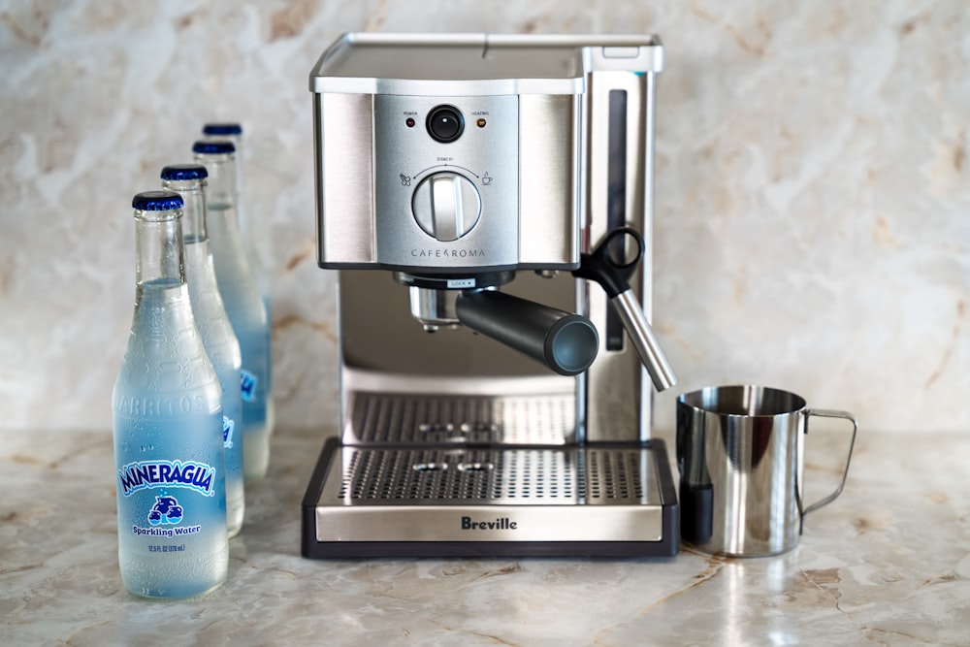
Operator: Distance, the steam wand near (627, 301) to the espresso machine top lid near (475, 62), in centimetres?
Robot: About 17.6 cm.
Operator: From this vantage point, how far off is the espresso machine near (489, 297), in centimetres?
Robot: About 112.6 cm.
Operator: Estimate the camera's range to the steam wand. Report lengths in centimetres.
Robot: About 114.9 cm.
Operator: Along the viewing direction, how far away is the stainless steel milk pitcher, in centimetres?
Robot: About 118.6 cm.
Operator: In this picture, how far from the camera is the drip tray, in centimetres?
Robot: About 118.0 cm.
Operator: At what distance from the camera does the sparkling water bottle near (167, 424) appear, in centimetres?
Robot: About 111.0 cm.
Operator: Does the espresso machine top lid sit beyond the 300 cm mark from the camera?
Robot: No.
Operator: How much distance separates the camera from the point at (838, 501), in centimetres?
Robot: About 129.5 cm.
